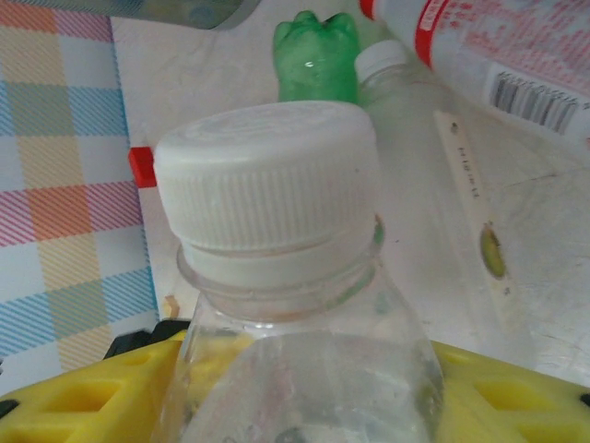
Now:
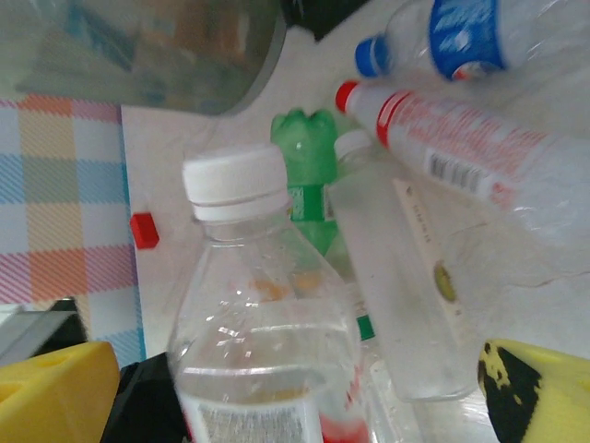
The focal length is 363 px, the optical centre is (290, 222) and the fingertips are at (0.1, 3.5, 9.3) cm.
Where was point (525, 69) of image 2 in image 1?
out of view
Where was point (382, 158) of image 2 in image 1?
[421, 80]
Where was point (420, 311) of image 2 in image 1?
[459, 287]
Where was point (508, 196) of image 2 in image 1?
out of view
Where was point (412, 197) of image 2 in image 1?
[458, 137]
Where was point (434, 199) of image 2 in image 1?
[485, 140]
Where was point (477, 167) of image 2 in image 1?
[572, 94]
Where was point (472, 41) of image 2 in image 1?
out of view
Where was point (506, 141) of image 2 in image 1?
out of view
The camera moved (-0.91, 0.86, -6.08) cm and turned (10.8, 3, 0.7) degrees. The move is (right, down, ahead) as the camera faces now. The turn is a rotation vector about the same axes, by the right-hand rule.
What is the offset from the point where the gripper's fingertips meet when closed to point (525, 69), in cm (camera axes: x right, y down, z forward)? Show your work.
Match in image 1: out of view, so can't triangulate
Estimated depth ≈ 23.8 cm
Right of the camera ≈ 15.6 cm
Down from the camera ≈ -10.2 cm
From the fingertips = (right, down, depth) - fingertips = (15.6, -10.2, 23.8) - (0.1, 3.5, 9.3) = (15.5, -13.7, 14.5) cm
Between the fingers? no
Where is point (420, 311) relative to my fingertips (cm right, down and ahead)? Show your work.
Match in image 1: (459, 287)
Lens distortion: small
Without the rotation = (459, 287) rotated by (-10.8, -3, -0.7) degrees = (446, 356)
Shift in y = 356 - 311 = 45 px
Pixels from centre = 356 - 222 = 134 px
Depth = (focal length × move down - pixels from centre × move ahead) / shift = (363 × 0.86 - 134 × (-6.08)) / 45 = (312.18 - (-814.72)) / 45 = 1126.9 / 45 = 25.0 cm
Right of the camera = (x - centre x) × depth / focal length = (420 - 290) × 25.0 / 363 = 9.0 cm
Down from the camera = (y - centre y) × depth / focal length = (311 - 222) × 25.0 / 363 = 6.1 cm
From the fingertips = (right, down, depth) - fingertips = (9.0, 6.1, 25.0) - (0.1, 3.5, 9.3) = (8.9, 2.6, 15.7) cm
Between the fingers? no
